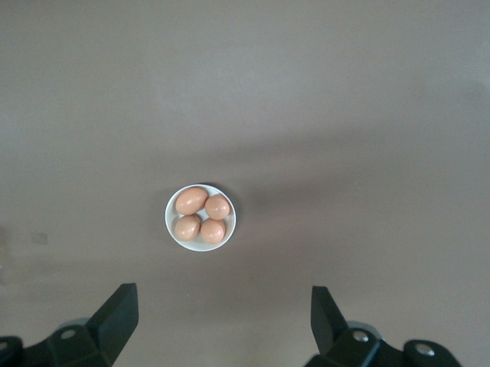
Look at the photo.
[request] Give the distance from the end effector fingertips to the brown egg located at [191, 200]. (Unit: cm) Number only.
[reply] 34.9
[request] Compared with the jaws, is the bowl located at [196, 245] on the left or the right?
[reply] left
[request] How much farther forward along the gripper's pointing direction is the bowl located at [196, 245] than the fingertips? (Unit: cm) Number only.
[reply] 34.8
